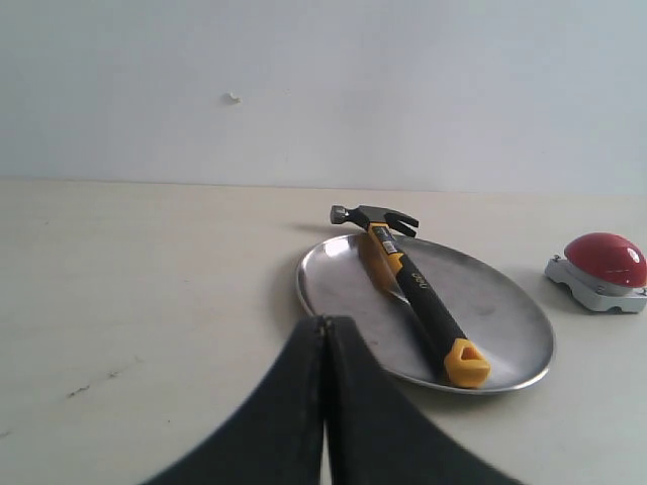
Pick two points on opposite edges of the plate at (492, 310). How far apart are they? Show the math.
True size: about 25.4 cm
Opposite edges: (297, 270), (552, 355)
Apparent size = sqrt((552 - 297)^2 + (355 - 270)^2) = 269 px
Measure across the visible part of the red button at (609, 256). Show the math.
True size: about 5.6 cm
Opposite edges: (600, 278), (619, 235)
Apparent size = sqrt((619 - 600)^2 + (278 - 235)^2) = 47 px
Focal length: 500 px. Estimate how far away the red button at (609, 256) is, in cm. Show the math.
Distance = focal length * true size / apparent size = 500 * 5.6 / 47 = 59.6 cm
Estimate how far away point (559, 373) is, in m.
0.461
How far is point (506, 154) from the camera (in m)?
0.840
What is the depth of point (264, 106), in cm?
66.2
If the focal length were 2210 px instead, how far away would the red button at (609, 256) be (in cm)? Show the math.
Distance = focal length * true size / apparent size = 2210 * 5.6 / 47 = 263.3 cm
